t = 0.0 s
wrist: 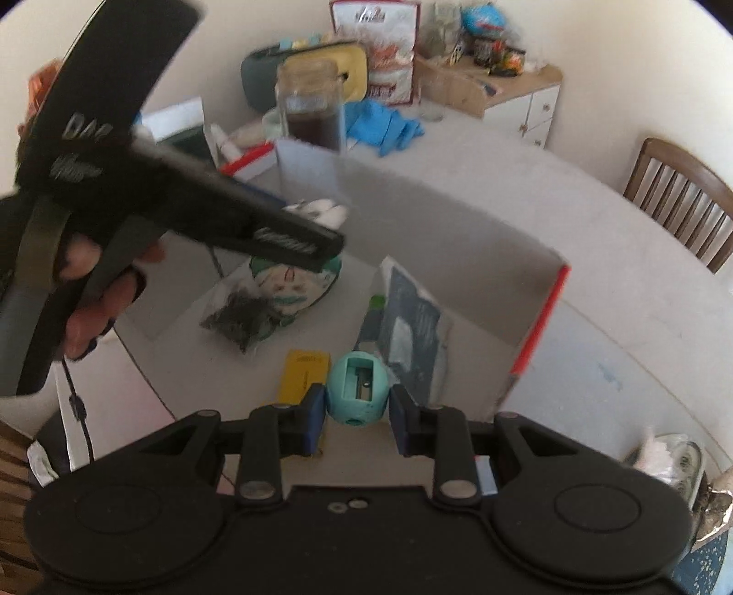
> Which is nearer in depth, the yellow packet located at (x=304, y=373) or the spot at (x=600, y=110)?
Going with the yellow packet located at (x=304, y=373).
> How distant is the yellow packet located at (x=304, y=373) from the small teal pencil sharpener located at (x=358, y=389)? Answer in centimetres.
I'd say 10.5 centimeters.
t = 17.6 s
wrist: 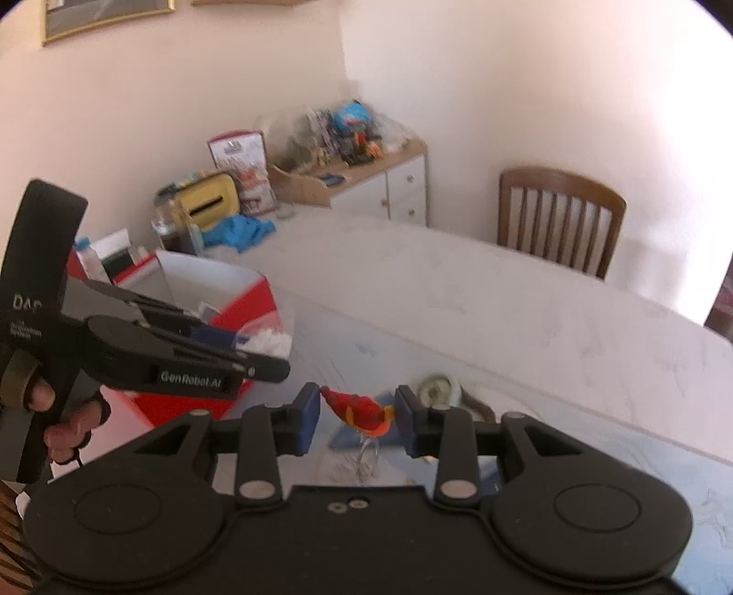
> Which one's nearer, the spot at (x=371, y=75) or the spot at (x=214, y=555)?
The spot at (x=214, y=555) sits closer.
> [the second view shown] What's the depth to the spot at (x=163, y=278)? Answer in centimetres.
It's 52.5 centimeters away.
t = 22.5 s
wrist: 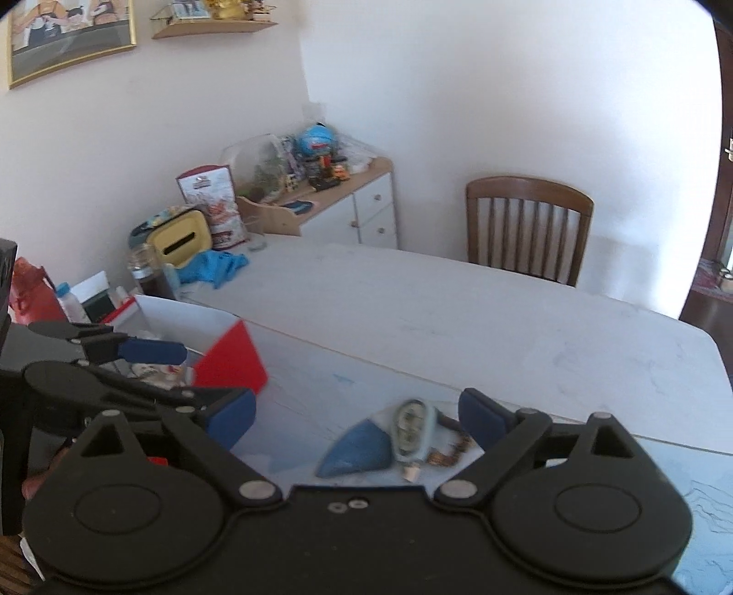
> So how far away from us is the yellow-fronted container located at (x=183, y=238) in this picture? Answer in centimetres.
About 74.7 centimeters.
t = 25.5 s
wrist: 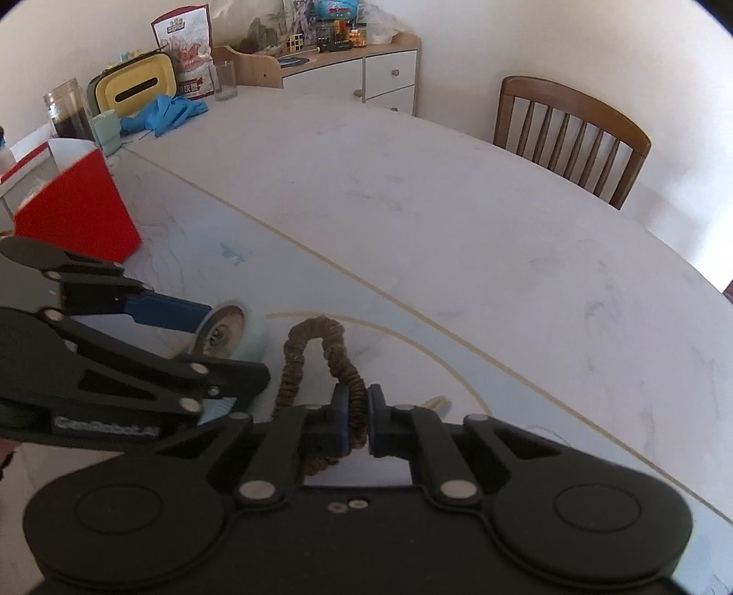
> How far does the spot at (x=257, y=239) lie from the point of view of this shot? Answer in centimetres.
Estimated at 27.3 centimeters.
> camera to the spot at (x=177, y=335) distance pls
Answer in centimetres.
Estimated at 21.4 centimeters.
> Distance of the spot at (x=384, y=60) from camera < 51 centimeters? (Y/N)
N
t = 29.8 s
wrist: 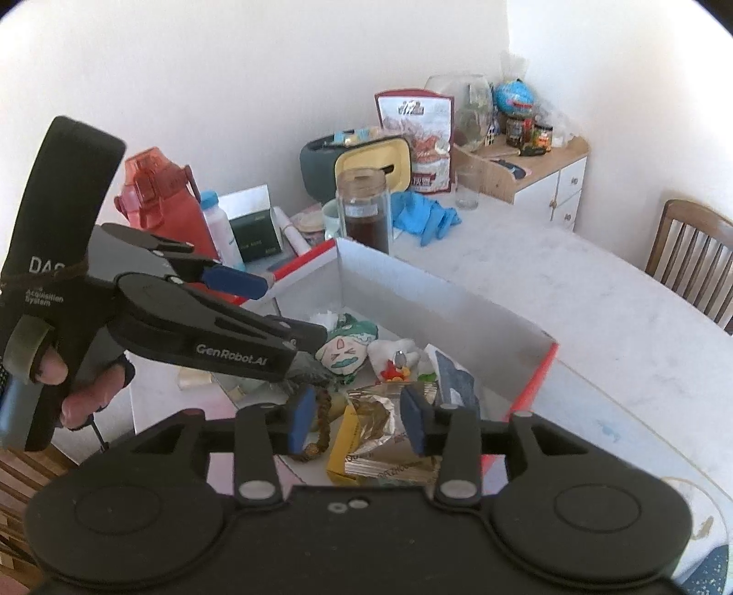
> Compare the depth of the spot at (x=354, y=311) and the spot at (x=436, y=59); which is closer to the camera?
Closer: the spot at (x=354, y=311)
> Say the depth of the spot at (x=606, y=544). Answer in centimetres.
It's about 3.4 centimeters away.
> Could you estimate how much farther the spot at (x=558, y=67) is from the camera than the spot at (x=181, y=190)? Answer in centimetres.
Looks like 45.1 centimeters.
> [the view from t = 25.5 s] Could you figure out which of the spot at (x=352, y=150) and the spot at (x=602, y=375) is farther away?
Looks like the spot at (x=352, y=150).
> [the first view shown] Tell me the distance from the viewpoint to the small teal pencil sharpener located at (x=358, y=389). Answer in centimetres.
13.5 centimeters, roughly.
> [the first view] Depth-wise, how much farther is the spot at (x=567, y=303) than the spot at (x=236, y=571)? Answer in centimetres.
It's 26.7 centimeters deeper.
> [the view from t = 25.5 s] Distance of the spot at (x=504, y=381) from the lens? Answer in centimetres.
Looks like 19.3 centimeters.
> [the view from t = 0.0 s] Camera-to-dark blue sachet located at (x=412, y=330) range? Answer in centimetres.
The dark blue sachet located at (x=412, y=330) sits about 22.8 centimeters away.
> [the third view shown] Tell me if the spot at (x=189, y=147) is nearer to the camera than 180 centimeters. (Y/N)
Y
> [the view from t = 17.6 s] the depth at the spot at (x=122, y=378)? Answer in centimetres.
Its depth is about 12.0 centimeters.
